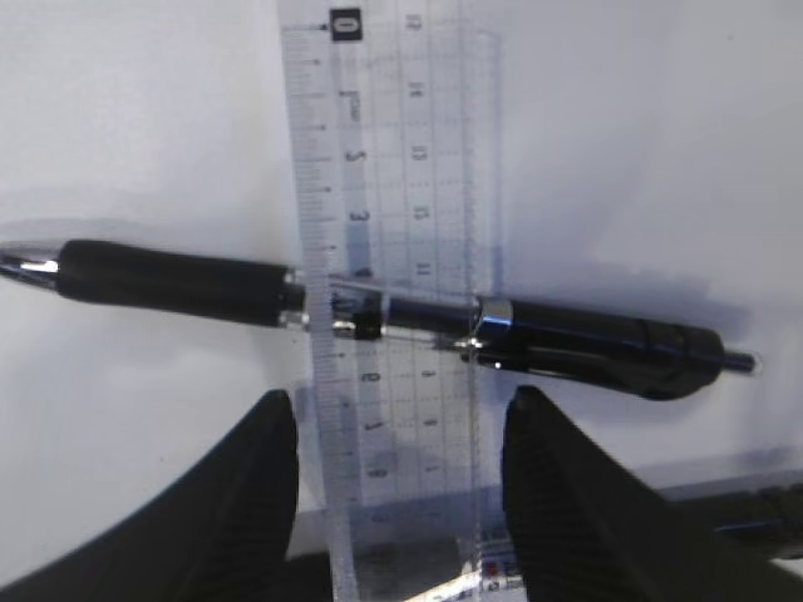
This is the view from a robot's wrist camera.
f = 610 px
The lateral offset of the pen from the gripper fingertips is 4.8 cm to the right.
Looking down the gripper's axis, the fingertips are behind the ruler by 1.2 cm.
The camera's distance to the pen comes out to 12.0 cm.
